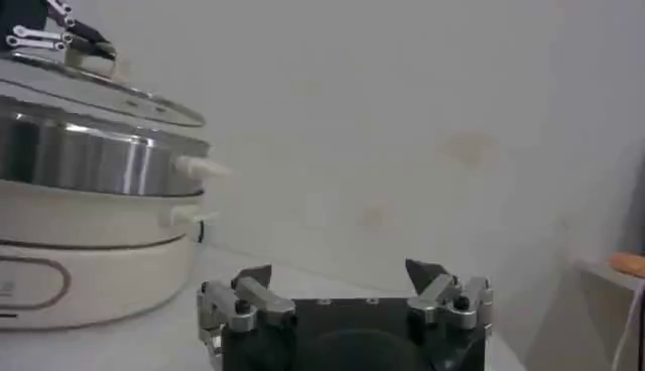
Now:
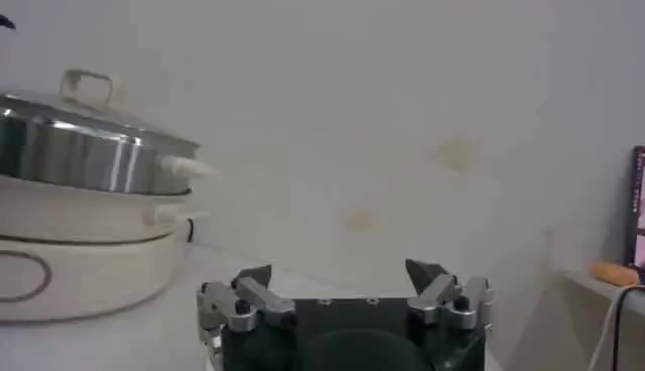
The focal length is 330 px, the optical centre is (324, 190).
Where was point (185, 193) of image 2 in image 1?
[199, 193]
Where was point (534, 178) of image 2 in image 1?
[549, 170]
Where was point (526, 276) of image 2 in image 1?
[542, 269]
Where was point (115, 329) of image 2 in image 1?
[134, 333]
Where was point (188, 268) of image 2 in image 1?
[202, 269]
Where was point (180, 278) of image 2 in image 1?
[194, 280]
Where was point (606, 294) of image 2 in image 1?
[627, 286]
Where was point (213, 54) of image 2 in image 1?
[218, 52]
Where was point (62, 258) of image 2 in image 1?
[81, 264]
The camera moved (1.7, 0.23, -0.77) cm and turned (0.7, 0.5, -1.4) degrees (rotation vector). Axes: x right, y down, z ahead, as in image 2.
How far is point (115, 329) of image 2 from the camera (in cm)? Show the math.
Match in image 1: (134, 333)
Lens distortion: small
With the camera's turn undone = (134, 333) rotated by (-0.7, -0.5, 1.4) degrees = (126, 334)
Shift in x = 126 − 115 = 11 px
Pixels from centre = 126 − 324 = -198 px
Depth = (focal length × move right − pixels from centre × move ahead) ÷ shift = (330 × 1.7 − (-198) × (-0.77)) ÷ 11 = (561 − 152.46) ÷ 11 = 408.54 ÷ 11 = 37.1 cm
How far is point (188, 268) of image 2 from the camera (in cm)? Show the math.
Match in image 1: (202, 269)
Lens distortion: small
With the camera's turn undone = (202, 269) rotated by (-0.7, -0.5, 1.4) degrees = (196, 270)
Shift in x = 196 − 188 = 8 px, too small to triangulate
Depth by eye ≈ 59.1 cm
